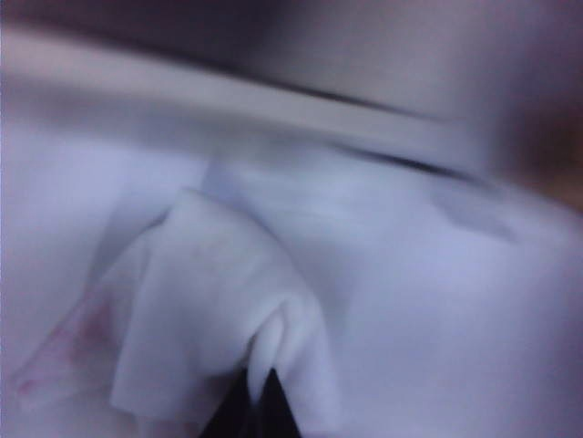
1. Camera-to-point (113,146) range? Reply in plain English.
From the lens, point (113,146) is about 94 mm away.
2. What's the as-the-crow-flies distance from point (241,324) to the wipe at (201,301)? Reply in plain English.
The distance from point (241,324) to the wipe at (201,301) is 11 mm.
3. Depth of the wipe at (201,301) from the viewer? Reply in plain English.
The wipe at (201,301) has a depth from the camera of 99 mm.
4. Taking depth into account, what's the distance between point (332,165) and point (250,249)? Reply in plain English.
Taking depth into account, point (332,165) and point (250,249) are 30 mm apart.
5. Depth to point (522,270), please. Reply in plain English.
Looking through the camera, point (522,270) is about 126 mm away.
6. So how far away from us is point (244,24) in this picture? Reply in plain English.
The camera is separated from point (244,24) by 102 mm.
